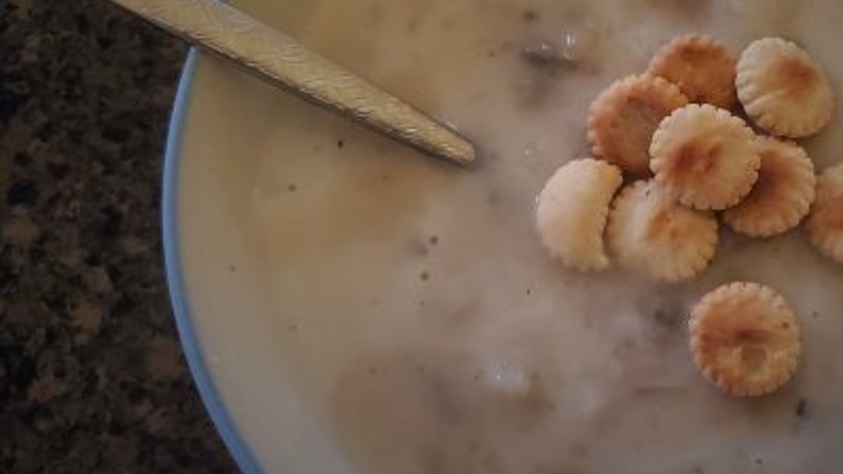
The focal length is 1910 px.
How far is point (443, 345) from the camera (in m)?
0.352
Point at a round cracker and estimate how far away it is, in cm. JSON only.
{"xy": [706, 157], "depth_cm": 34.1}
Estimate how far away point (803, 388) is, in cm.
34.6
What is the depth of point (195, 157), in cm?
35.5
